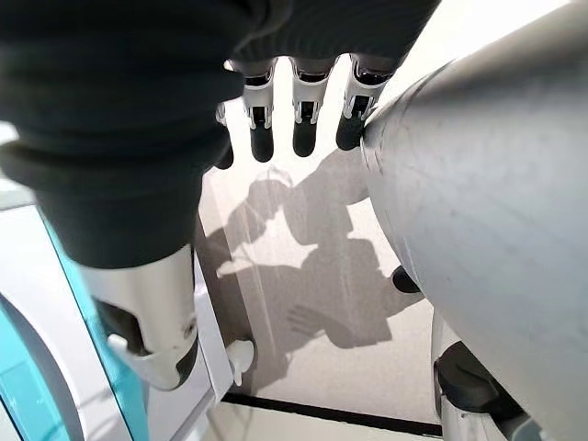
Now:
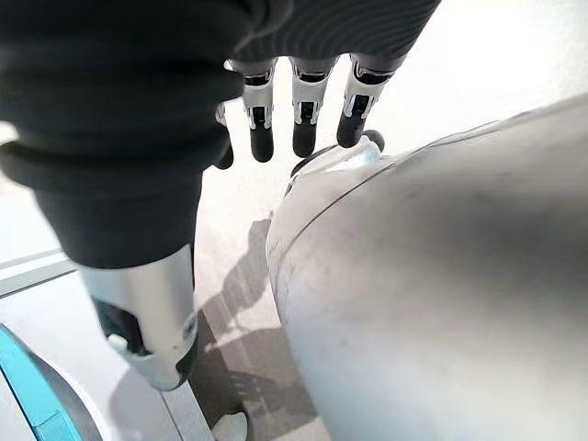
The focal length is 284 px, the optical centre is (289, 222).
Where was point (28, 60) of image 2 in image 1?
on the gripper
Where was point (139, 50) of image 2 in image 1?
on the gripper
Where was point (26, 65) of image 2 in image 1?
on the gripper
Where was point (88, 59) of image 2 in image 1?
on the gripper
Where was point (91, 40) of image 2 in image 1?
on the gripper
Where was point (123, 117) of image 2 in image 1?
on the gripper
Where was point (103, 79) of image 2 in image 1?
on the gripper
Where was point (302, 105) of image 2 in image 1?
on the gripper
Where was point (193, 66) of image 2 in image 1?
on the gripper
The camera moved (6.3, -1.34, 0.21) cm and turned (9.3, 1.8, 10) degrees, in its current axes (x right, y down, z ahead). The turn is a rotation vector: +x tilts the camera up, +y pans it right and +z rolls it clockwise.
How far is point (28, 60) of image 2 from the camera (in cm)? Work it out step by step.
Match in image 1: it moves with the camera, so can't triangulate
Estimated depth ≈ 3.7 cm
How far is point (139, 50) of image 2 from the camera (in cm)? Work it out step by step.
Match in image 1: it moves with the camera, so can't triangulate
Estimated depth ≈ 4.0 cm
